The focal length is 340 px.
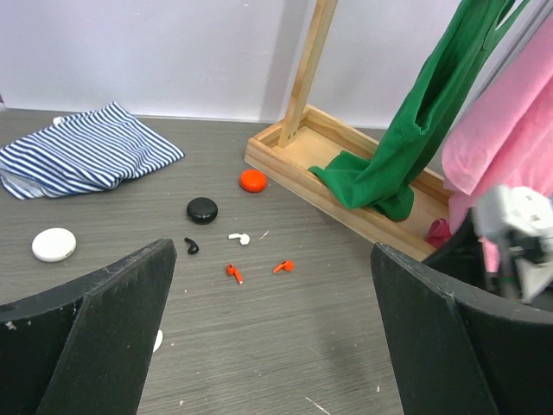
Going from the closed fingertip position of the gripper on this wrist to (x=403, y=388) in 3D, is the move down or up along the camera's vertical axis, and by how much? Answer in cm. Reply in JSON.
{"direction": "down", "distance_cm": 4.3}

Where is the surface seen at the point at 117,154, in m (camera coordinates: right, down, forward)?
(-0.267, -0.092, 0.566)

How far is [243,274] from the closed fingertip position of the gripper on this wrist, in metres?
0.354

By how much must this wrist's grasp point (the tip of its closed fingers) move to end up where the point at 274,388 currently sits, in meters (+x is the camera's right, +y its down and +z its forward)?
(-0.001, 0.194, 0.245)

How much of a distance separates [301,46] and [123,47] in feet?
1.148

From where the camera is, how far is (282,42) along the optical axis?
0.698m

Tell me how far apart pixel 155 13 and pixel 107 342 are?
0.657m

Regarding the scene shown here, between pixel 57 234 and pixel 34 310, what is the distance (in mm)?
445

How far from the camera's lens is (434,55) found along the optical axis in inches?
15.03

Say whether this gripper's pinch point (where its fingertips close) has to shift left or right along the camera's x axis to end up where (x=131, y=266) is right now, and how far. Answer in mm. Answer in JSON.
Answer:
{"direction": "left", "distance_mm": 44}

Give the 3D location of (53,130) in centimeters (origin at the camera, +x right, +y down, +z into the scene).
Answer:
(-38.2, -13.5, 57.2)

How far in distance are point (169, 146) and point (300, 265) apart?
13.06 inches

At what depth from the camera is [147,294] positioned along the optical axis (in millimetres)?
117

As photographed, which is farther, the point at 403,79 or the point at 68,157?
the point at 403,79

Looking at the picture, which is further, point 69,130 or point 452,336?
point 69,130

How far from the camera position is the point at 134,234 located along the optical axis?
1.626ft

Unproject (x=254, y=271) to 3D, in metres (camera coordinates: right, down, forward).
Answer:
(-0.033, 0.092, 0.501)

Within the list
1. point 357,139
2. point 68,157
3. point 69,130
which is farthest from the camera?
point 357,139

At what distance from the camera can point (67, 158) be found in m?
0.521

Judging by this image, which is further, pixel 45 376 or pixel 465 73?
pixel 465 73

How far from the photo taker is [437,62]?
0.385 meters

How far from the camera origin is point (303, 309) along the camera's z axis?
47.6 cm

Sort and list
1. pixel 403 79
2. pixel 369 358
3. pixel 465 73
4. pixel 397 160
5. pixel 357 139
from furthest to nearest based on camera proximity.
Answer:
pixel 403 79
pixel 357 139
pixel 397 160
pixel 369 358
pixel 465 73

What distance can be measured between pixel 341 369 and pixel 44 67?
27.91 inches

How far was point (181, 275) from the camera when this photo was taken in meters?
0.468

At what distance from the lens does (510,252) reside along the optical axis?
22.5cm

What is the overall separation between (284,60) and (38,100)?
49.7cm
